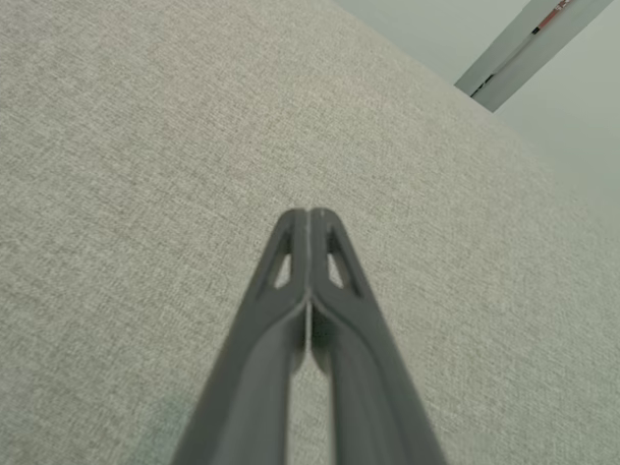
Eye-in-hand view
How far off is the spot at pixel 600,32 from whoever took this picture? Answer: 628 millimetres
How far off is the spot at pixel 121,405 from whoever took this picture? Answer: 144 millimetres
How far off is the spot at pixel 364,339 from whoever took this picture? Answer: 72 millimetres
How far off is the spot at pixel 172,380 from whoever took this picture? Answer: 155 millimetres
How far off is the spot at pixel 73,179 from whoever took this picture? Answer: 171 millimetres
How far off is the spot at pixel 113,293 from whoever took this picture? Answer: 158 millimetres
